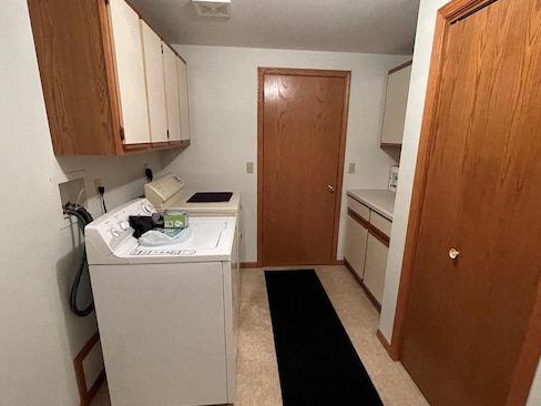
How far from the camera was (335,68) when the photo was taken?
268 centimetres

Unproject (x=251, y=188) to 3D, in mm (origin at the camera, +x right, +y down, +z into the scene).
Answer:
(-196, -152, 2886)

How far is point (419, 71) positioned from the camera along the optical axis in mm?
1529

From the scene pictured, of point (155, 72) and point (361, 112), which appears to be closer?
point (155, 72)

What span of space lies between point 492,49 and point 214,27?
1.80 m

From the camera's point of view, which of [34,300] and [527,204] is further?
[34,300]

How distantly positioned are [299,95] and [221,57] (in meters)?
0.81

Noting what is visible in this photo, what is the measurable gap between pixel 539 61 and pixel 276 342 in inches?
79.2

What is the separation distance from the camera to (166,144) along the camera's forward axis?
6.44ft

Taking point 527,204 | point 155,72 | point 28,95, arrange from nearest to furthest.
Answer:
1. point 527,204
2. point 28,95
3. point 155,72

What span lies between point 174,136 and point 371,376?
213cm

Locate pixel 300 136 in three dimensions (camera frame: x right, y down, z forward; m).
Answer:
(0.31, -0.66, 2.81)

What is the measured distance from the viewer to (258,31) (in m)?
2.18

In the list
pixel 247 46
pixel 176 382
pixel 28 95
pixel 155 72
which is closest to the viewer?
pixel 28 95

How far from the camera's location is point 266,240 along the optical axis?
10.0ft

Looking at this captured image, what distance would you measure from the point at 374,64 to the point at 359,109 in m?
0.42

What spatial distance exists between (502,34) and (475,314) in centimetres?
113

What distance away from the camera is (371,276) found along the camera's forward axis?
238 cm

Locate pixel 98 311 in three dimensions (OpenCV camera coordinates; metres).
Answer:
(-0.79, 0.50, 1.29)

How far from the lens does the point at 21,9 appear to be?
1117mm

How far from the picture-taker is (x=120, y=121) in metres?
1.27

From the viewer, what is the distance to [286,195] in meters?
2.94

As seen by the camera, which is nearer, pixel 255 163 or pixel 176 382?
pixel 176 382
